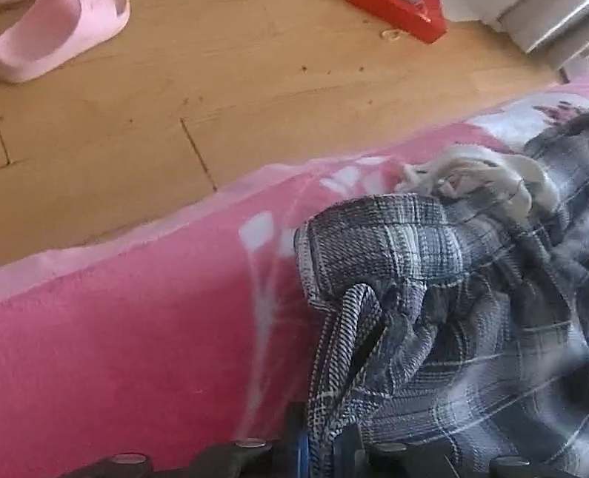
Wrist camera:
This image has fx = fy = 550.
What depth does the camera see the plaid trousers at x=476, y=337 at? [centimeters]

19.4 centimeters.

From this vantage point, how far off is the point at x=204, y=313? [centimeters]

17.5 centimeters.

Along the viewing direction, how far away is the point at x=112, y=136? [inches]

28.0 inches.

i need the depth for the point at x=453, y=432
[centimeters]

18.2 centimeters.

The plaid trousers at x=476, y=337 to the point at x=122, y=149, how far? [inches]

24.3 inches.

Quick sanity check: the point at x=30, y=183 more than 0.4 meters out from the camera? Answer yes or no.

Yes.

